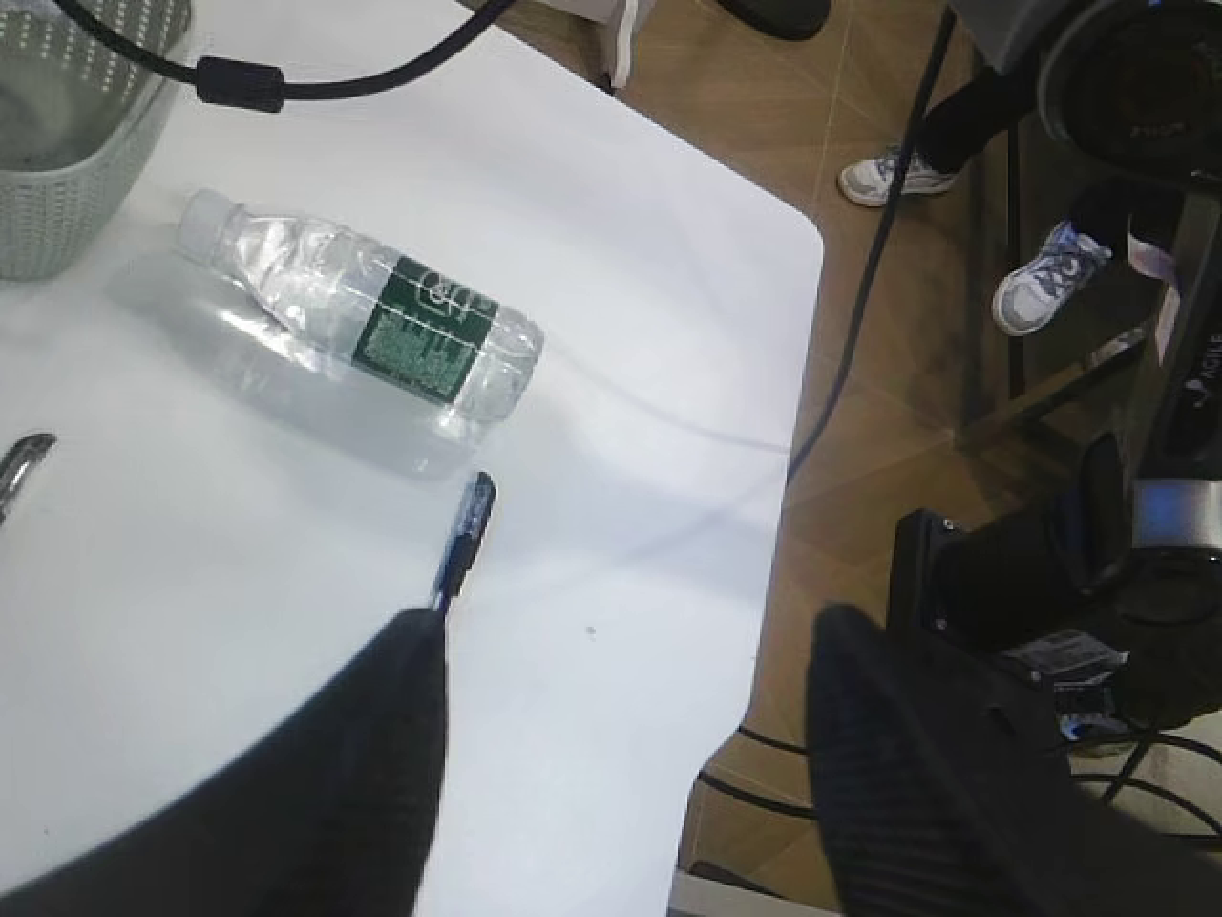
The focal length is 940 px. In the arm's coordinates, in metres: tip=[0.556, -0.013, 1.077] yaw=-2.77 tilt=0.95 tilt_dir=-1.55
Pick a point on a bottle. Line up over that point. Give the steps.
Bottle: pixel (354, 297)
Where the gripper would land: (259, 855)
Error right in the picture ≈ -0.006 m, after correcting for the viewing angle (in raw pixels, the point is right of the landing spot)
Error up in the picture ≈ 0.245 m
Picture right, in the arm's axes = (cos(yaw), sin(yaw)) = (cos(-2.77), sin(-2.77)) = (-0.932, -0.363)
Picture up, in the arm's axes = (-sin(yaw), cos(yaw)) = (0.363, -0.932)
Move = error right × picture right + error up × picture up = -0.006 × (-0.932, -0.363) + 0.245 × (0.363, -0.932) = (0.095, -0.226) m
Goal = tip + move = (0.556, -0.013) + (0.095, -0.226) = (0.651, -0.239) m
Length of the move = √(0.095² + (-0.226)²) = 0.245 m
Already lined up (within 0.02 m)? 0.245 ≥ 0.02, so no
